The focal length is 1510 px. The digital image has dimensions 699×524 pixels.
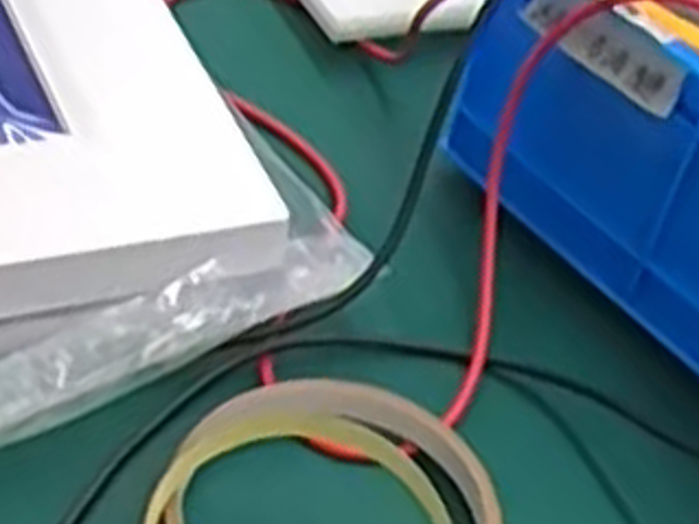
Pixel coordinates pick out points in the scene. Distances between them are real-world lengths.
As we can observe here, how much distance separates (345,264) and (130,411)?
81 millimetres

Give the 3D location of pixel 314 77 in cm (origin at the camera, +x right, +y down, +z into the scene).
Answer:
(-1.2, -6.4, 53.2)

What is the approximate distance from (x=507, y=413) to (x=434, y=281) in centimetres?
5.1

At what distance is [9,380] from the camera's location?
1.236ft

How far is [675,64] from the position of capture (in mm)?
416

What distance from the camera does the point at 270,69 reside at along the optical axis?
20.90 inches

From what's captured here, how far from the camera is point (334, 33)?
535 mm

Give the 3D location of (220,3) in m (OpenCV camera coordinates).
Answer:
(-0.046, -0.093, 0.548)

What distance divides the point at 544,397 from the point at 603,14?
111 mm

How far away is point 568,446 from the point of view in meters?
0.44

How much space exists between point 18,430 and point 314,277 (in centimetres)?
9.9

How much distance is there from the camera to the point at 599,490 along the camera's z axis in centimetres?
43.3

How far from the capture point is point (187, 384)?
15.95 inches

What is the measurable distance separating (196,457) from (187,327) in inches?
1.77

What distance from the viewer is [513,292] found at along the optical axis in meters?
0.50

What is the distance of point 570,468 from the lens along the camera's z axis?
0.43 meters

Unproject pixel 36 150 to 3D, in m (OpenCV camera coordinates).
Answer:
(-0.091, -0.032, 0.442)

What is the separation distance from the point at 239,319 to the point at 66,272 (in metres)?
0.05
